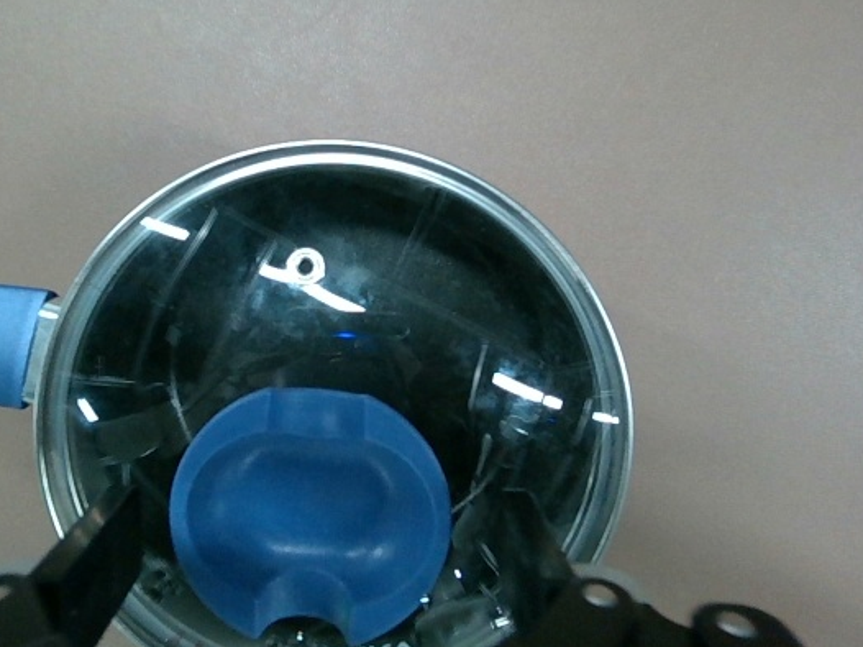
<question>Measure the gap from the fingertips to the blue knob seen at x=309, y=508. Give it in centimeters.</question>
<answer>2.7</answer>
